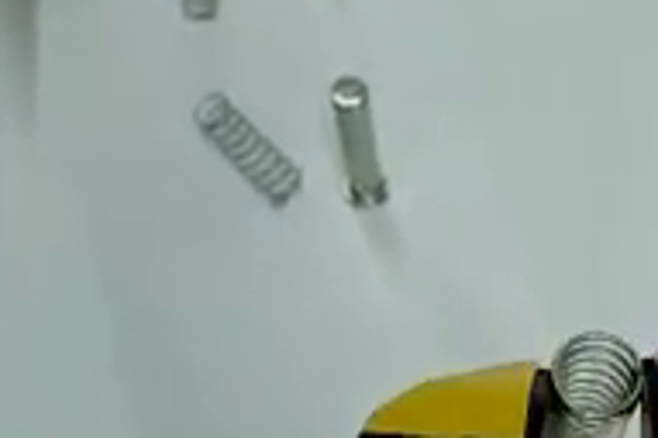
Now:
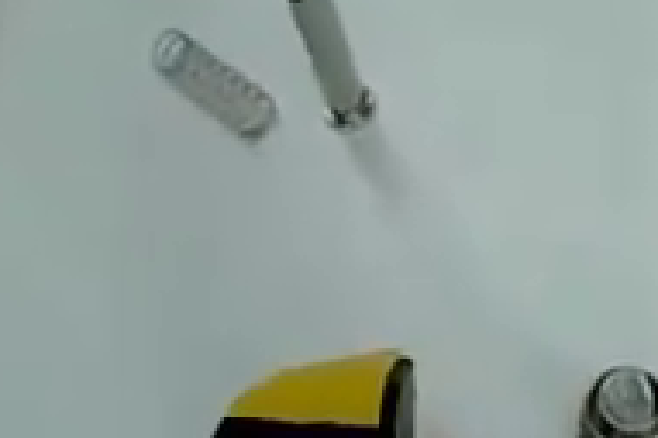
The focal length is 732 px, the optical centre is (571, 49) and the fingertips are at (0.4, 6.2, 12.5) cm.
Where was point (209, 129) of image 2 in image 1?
[238, 190]
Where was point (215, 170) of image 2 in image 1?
[240, 233]
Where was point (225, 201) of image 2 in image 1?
[250, 256]
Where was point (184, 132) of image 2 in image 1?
[215, 191]
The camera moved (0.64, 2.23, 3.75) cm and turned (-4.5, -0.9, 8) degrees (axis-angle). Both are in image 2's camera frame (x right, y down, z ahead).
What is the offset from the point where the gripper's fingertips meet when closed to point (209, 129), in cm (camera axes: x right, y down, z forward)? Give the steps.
In image 1: (238, 190)
Lens distortion: too large to triangulate
Depth: about 21.2 cm
Right of the camera: about -11.5 cm
Down from the camera: about 2.6 cm
Offset = (right, down, depth) - fingertips = (-11.5, 2.6, 21.2) - (0.4, 6.2, 12.5) = (-11.9, -3.6, 8.7) cm
Between the fingers? no
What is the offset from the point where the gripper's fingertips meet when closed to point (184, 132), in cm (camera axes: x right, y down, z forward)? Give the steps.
In image 1: (215, 191)
Lens distortion: too large to triangulate
Depth: about 21.1 cm
Right of the camera: about -12.5 cm
Down from the camera: about 2.7 cm
Offset = (right, down, depth) - fingertips = (-12.5, 2.7, 21.1) - (0.4, 6.2, 12.5) = (-12.9, -3.5, 8.6) cm
Between the fingers? no
